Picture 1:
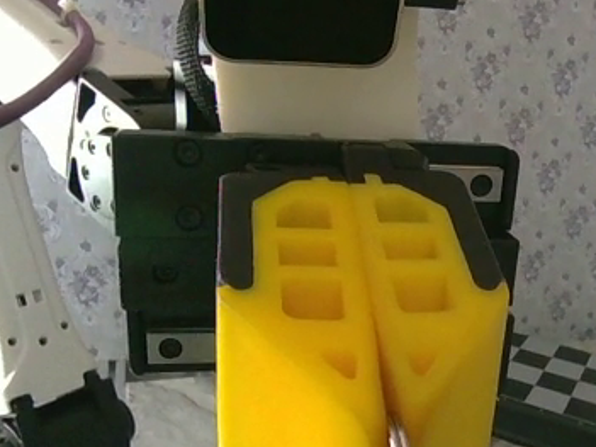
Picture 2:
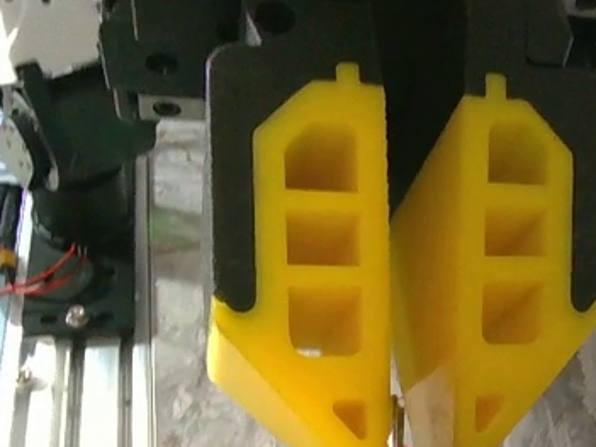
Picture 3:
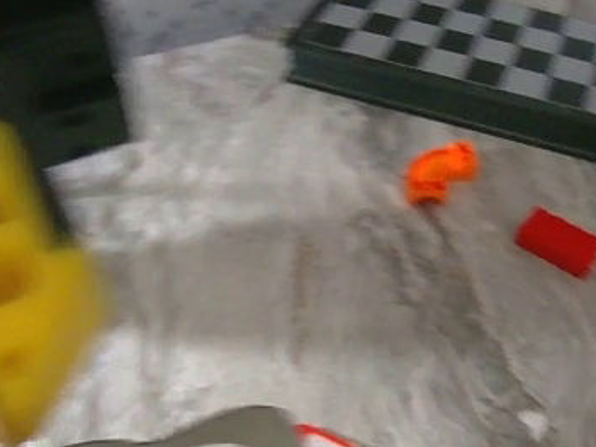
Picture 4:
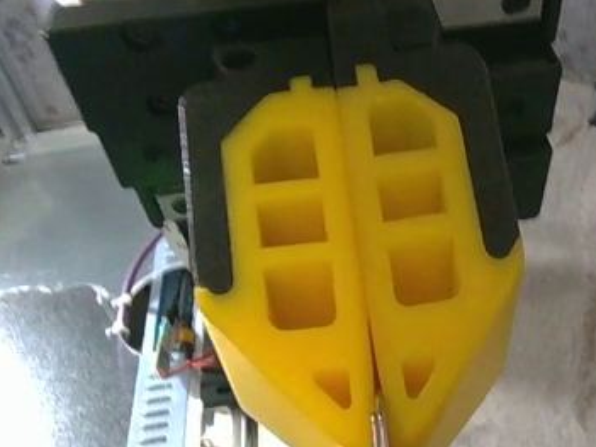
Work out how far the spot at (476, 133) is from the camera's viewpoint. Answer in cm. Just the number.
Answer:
10.7
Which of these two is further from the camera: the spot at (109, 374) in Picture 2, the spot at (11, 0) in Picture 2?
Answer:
spot at (109, 374) in Picture 2
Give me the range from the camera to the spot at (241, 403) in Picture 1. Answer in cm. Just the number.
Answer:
10.7
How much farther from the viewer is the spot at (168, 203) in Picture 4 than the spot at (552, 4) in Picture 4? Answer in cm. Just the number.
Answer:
3.3
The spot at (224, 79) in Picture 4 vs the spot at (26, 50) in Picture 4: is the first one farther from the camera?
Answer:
no
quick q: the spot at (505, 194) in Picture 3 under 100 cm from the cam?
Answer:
yes
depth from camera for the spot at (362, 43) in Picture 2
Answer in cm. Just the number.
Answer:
10.6
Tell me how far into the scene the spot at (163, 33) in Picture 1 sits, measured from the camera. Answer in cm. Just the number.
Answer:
71.6
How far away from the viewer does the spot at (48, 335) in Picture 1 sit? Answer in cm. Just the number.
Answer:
45.2
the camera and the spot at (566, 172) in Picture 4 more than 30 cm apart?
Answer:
yes
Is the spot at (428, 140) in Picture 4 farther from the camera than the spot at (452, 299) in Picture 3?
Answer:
no
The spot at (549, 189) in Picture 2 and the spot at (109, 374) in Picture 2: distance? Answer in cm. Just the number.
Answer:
38.8
